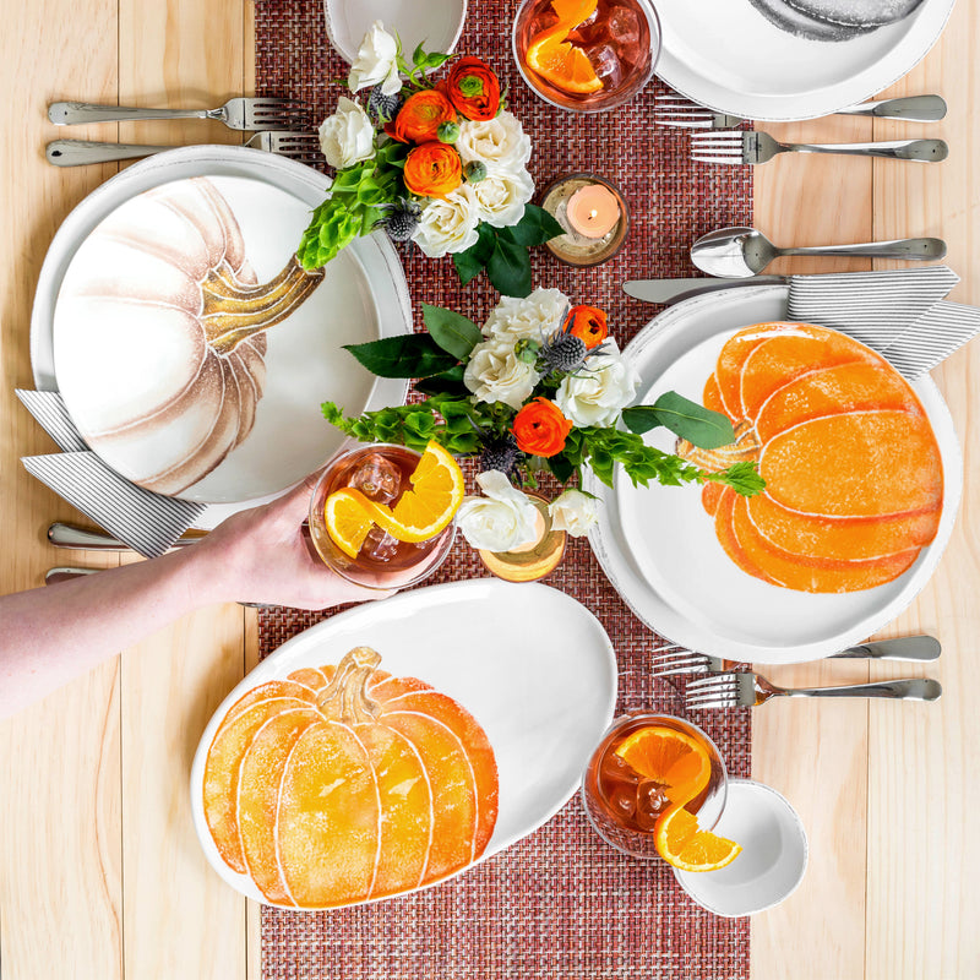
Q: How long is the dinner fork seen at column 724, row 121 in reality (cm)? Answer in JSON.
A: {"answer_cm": 22.4}
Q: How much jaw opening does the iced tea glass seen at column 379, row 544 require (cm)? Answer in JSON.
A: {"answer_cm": 9.1}
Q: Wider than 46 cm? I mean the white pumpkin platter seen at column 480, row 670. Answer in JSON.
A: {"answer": false}
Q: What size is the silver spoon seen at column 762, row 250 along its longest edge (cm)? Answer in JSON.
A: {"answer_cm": 19.3}
